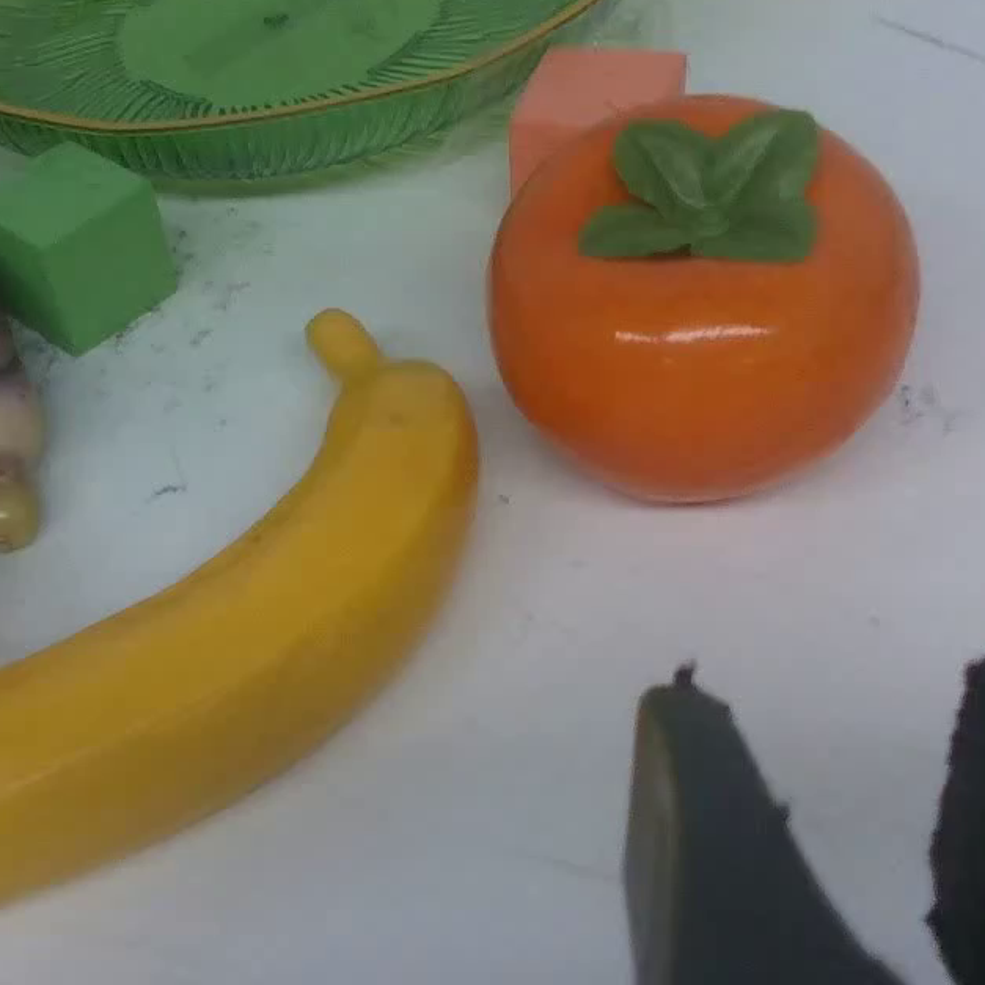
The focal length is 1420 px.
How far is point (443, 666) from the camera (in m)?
0.275
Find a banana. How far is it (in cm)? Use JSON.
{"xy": [96, 704], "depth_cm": 23.0}
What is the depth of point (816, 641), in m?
0.266
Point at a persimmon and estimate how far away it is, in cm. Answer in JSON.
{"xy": [699, 310], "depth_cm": 25.5}
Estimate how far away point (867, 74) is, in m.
0.399
